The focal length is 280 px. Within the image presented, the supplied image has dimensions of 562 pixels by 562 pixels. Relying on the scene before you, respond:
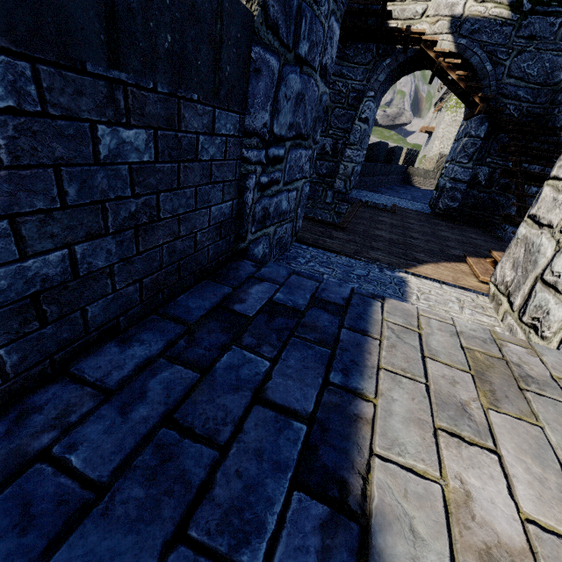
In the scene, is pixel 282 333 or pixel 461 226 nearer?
pixel 282 333

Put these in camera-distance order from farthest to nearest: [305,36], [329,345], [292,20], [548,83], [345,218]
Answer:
[548,83]
[345,218]
[305,36]
[292,20]
[329,345]

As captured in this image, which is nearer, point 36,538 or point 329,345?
point 36,538

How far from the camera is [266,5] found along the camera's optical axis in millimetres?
1823

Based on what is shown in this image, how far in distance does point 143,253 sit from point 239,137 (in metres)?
1.14

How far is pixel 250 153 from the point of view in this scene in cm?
223

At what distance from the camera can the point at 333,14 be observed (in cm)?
298

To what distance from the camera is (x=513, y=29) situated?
6891mm

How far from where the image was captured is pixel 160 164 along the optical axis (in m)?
1.43

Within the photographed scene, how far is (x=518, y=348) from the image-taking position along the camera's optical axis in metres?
2.01

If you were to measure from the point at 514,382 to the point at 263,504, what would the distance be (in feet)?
5.40

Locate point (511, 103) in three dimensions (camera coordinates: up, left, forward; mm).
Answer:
(4687, -6075, 7406)

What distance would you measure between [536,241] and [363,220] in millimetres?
3798

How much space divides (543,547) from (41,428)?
1.77 meters

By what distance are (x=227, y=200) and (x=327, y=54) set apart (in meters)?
2.38

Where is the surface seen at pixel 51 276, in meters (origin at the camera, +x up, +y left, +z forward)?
(0.02, 0.89, 1.09)

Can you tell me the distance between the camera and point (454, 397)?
4.83ft

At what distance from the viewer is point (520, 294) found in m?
3.09

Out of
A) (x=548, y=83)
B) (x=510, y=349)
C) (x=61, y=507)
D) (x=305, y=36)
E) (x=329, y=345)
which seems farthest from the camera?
(x=548, y=83)

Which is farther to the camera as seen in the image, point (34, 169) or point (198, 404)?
point (198, 404)

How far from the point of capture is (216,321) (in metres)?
1.73

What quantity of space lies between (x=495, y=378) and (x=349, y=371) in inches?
36.8

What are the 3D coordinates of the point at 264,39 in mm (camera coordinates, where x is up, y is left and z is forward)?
(1644, 111, 1917)
